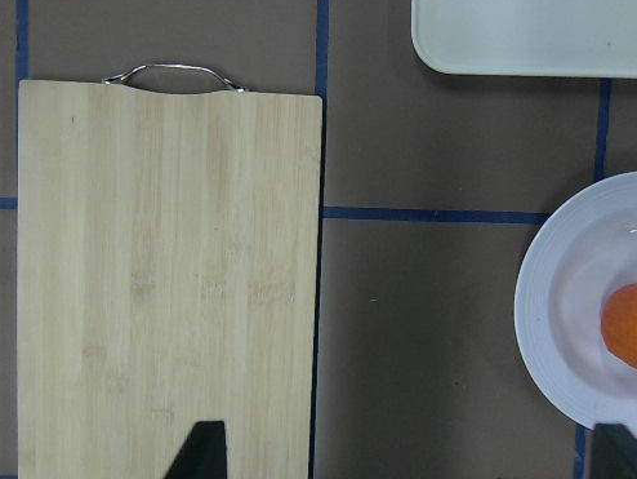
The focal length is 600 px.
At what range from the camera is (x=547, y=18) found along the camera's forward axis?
19.20 inches

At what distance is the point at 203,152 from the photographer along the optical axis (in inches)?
19.51

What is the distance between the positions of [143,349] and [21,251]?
12.8cm

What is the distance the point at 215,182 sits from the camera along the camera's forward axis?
19.58 inches

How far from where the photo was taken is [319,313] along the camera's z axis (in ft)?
1.693

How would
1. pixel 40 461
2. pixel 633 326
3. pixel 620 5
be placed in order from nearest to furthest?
pixel 633 326, pixel 620 5, pixel 40 461

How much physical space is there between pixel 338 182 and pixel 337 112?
58 mm

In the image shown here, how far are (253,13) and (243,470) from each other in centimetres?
38.3

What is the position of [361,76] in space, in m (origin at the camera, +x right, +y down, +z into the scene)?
(0.036, -0.135, 0.496)

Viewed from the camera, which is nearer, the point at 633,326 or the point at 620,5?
the point at 633,326

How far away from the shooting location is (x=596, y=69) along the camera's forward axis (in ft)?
1.610

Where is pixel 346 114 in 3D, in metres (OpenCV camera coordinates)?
(0.023, -0.105, 0.499)

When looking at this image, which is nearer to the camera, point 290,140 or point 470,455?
point 290,140

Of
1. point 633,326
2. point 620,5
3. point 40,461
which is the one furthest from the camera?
point 40,461

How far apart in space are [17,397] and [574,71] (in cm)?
54.1

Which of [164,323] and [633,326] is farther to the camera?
[164,323]

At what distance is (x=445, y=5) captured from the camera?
0.487 m

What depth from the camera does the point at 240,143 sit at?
1.621 ft

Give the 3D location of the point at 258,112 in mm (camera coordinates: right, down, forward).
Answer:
(-49, -104, 492)

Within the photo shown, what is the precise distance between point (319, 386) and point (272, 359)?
49mm

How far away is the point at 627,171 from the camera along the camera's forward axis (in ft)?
1.651

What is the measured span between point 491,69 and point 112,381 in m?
0.410

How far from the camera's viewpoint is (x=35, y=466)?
51.9 centimetres
